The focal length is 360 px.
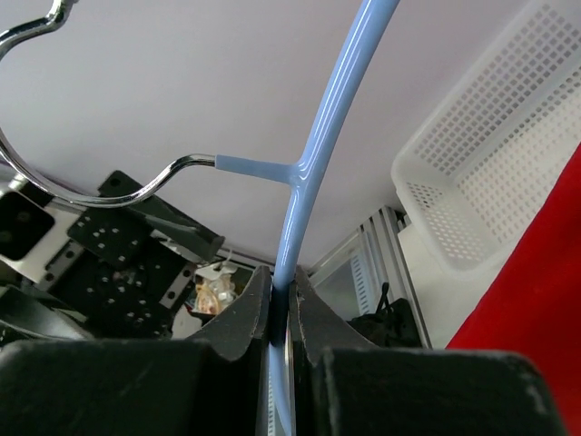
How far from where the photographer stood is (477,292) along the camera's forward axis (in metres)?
0.504

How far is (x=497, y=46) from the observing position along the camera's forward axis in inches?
18.91

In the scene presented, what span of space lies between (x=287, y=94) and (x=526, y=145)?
357 mm

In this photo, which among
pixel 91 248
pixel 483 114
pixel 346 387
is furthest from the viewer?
pixel 483 114

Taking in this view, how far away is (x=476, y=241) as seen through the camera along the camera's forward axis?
506mm

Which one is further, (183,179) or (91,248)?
(183,179)

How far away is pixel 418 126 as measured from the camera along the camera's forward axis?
1.969 ft

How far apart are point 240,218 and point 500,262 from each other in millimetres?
501

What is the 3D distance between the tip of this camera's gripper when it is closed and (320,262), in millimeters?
736

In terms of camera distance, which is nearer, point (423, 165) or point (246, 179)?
point (423, 165)

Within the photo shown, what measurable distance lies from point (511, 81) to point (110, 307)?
0.574m

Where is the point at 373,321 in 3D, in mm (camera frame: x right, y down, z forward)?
(121, 146, 518)

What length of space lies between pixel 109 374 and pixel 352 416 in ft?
0.074

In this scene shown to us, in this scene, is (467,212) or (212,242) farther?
(467,212)

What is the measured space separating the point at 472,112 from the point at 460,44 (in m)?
0.098

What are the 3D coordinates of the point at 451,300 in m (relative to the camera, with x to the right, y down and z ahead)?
(0.245, 0.120, 0.537)

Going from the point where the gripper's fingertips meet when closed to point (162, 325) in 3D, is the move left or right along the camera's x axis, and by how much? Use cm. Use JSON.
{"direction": "left", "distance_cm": 8.9}

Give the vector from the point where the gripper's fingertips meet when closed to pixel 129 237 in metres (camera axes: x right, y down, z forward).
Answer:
(-0.117, -0.008, 0.116)

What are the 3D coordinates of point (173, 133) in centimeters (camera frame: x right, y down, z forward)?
(-19.5, -14.6, 59.2)

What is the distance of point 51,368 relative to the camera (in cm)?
3.3

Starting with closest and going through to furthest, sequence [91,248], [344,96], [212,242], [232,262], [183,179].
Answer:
[344,96], [212,242], [91,248], [183,179], [232,262]

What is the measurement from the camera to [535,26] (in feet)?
1.519

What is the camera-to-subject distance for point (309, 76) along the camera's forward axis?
52.6 centimetres

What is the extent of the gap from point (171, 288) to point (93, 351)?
24.5cm

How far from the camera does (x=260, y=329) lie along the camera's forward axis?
0.082 metres

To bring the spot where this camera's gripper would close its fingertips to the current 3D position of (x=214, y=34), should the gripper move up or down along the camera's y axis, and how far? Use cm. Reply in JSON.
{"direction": "up", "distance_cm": 27.1}

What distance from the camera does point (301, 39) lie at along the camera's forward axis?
48.4 centimetres
